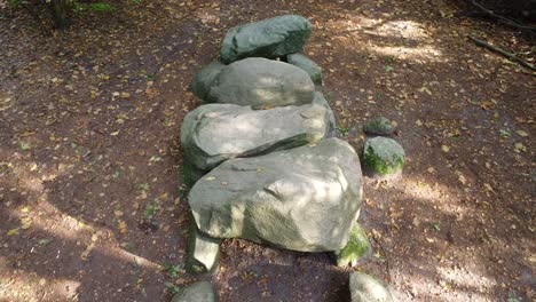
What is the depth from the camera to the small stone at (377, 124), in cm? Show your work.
Edges: (363, 126), (395, 126)
Physical span across the line of sight ~ 39.7 cm
Apparent span = 395 - 363 = 32 px
Focal length ~ 400 px
Depth = focal length * physical span / apparent span = 400 * 39.7 / 32 = 496.3 cm
